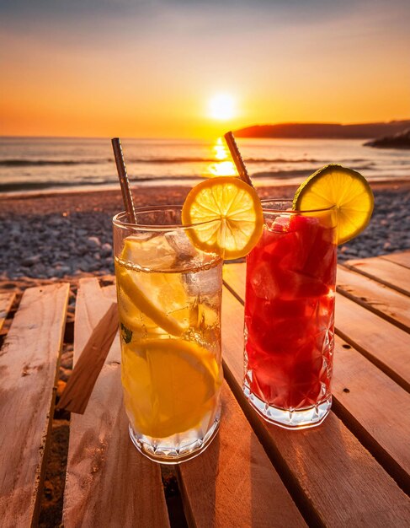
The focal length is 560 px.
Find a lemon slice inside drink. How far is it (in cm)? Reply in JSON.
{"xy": [169, 385], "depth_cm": 34.9}
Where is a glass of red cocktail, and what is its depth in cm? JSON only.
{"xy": [290, 315], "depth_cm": 37.7}
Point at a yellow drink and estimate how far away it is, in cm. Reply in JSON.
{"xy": [170, 344], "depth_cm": 34.5}
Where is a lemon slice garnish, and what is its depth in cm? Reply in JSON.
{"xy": [338, 196], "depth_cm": 37.3}
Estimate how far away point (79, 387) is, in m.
0.418
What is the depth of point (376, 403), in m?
0.391
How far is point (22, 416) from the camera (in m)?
0.381
